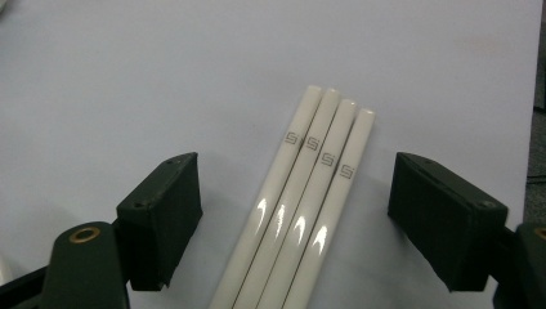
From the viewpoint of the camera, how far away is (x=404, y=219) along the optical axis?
82mm

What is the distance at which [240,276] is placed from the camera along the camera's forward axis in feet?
0.289

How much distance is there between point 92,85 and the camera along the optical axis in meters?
0.133

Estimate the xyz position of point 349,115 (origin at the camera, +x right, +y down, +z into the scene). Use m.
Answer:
(0.032, -0.016, 0.115)

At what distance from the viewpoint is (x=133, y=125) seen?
0.401 feet

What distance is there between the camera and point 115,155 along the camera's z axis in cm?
11.5

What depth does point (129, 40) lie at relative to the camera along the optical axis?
147 millimetres

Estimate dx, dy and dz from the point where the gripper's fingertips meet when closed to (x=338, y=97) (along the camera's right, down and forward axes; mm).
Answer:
(19, -31, 8)

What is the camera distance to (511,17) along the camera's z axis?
15.4cm

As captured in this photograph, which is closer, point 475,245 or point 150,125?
point 475,245

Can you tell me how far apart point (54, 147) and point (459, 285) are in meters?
0.149

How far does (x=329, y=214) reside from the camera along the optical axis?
9.6cm

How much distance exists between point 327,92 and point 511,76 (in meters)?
0.093

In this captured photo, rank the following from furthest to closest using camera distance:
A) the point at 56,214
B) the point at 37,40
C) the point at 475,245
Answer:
1. the point at 37,40
2. the point at 56,214
3. the point at 475,245

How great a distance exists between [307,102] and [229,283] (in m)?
0.075

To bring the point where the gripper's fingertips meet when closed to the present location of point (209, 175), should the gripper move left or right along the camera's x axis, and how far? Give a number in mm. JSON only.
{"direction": "left", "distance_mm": 34}

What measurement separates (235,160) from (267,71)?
0.164 feet

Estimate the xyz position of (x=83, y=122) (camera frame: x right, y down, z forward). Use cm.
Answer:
(-8.4, -1.4, 12.3)

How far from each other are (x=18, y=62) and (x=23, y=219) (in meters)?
0.088

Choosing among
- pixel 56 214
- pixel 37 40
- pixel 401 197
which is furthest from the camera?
pixel 37 40

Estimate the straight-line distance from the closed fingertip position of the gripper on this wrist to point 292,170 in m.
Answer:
0.008

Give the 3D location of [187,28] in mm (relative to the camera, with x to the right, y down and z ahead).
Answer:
(-46, -68, 151)

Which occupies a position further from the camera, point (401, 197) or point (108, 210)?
point (108, 210)

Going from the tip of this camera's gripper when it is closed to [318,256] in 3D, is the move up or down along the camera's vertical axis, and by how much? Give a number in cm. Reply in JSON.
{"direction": "down", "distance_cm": 2.7}

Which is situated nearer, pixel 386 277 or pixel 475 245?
pixel 475 245

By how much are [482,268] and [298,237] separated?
0.162ft

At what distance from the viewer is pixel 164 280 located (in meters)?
0.066
